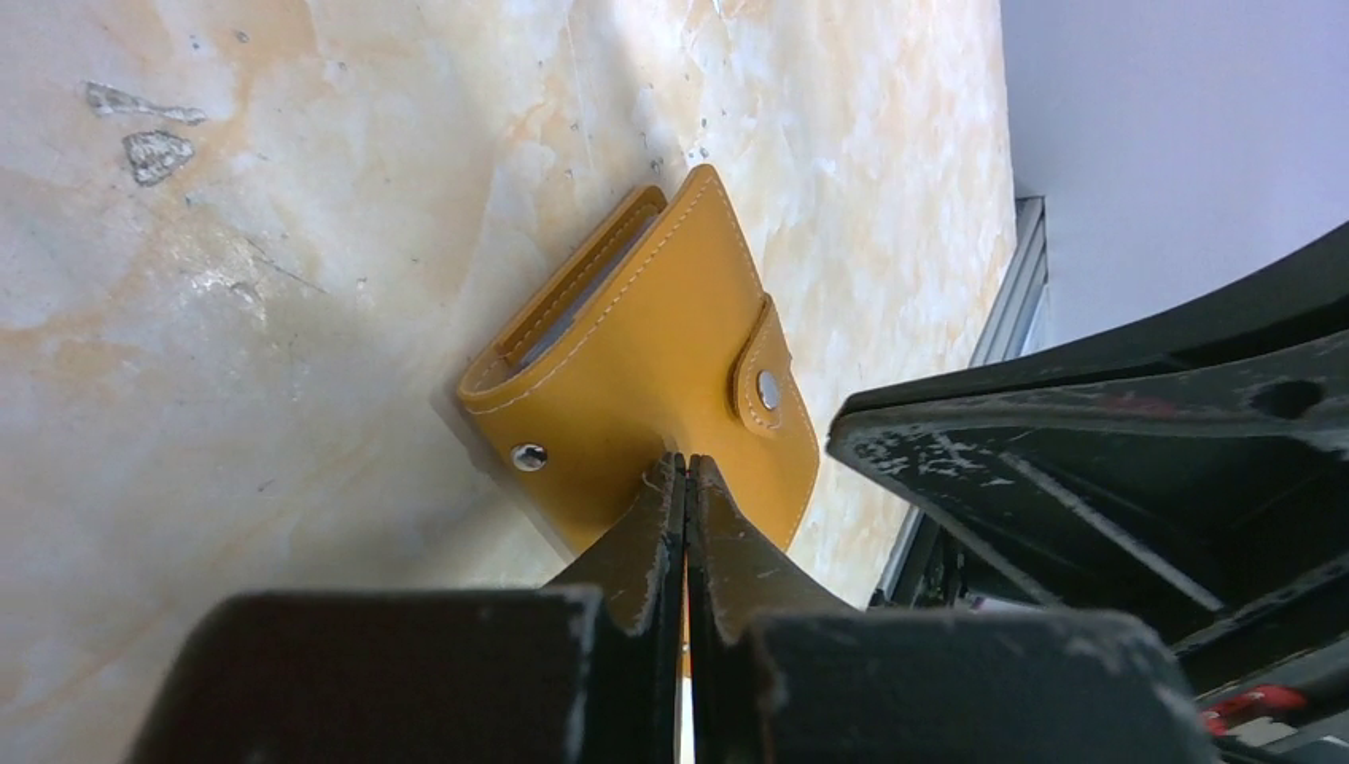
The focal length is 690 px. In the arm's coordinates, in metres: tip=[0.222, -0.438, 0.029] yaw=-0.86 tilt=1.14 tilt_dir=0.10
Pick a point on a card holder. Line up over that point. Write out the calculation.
Card holder: at (637, 358)
Spot straight below the gripper: (618, 462)
Error right in the picture ≈ -0.016 m, after correcting for the viewing angle (in raw pixels, the point is right of the landing spot)
Error up in the picture ≈ 0.024 m
Picture right, in the arm's axes = (cos(yaw), sin(yaw)) = (cos(-0.86), sin(-0.86)) = (0.652, -0.758)
Picture up, in the arm's axes = (-sin(yaw), cos(yaw)) = (0.758, 0.652)
Move = error right * picture right + error up * picture up = -0.016 * (0.652, -0.758) + 0.024 * (0.758, 0.652) = (0.008, 0.028) m
Goal = tip + move = (0.222, -0.438) + (0.008, 0.028) = (0.230, -0.410) m
Length of the move = sqrt(0.008^2 + 0.028^2) = 0.029 m
Lined up to begin with (within 0.02 m)? 0.029 >= 0.02, so no
